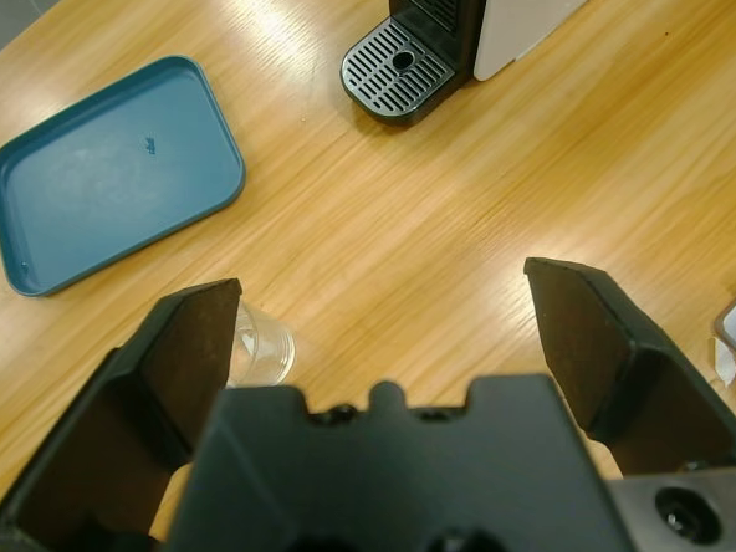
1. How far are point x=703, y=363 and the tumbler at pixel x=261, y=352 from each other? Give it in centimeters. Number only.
33.9
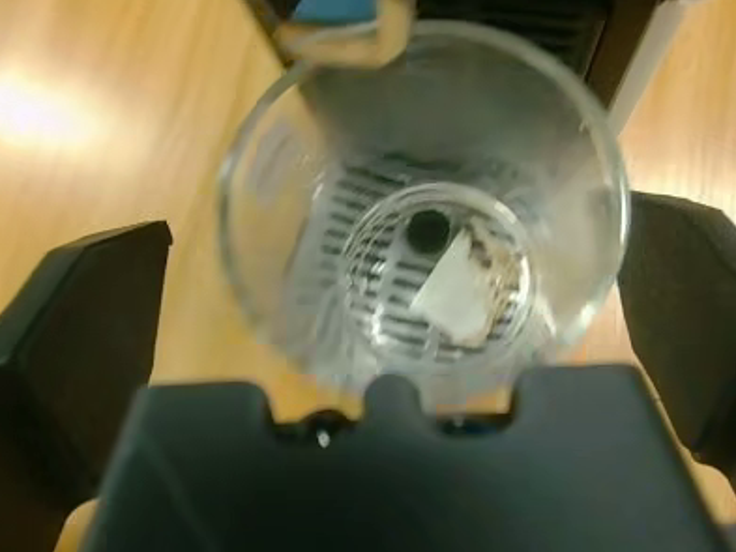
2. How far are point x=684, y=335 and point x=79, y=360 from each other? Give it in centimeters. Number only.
9.4
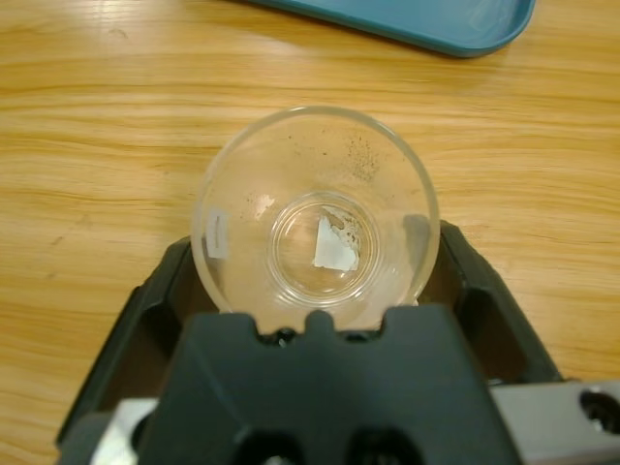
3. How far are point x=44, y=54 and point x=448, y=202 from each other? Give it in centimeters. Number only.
28.4
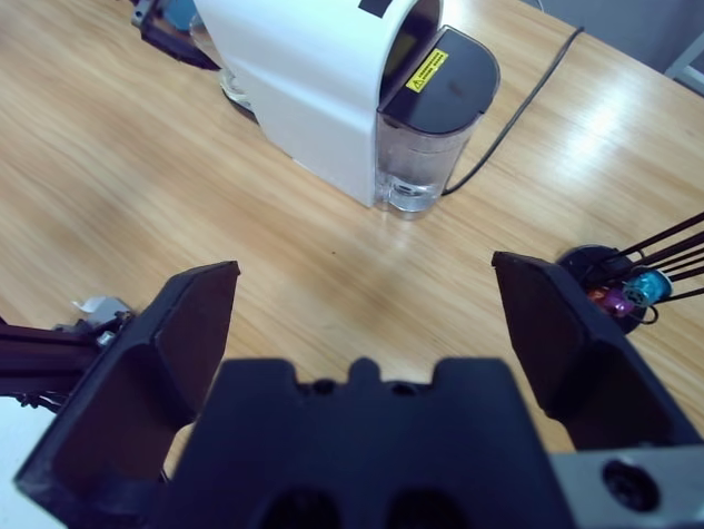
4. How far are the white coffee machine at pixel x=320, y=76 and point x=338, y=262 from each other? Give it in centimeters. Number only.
19.9
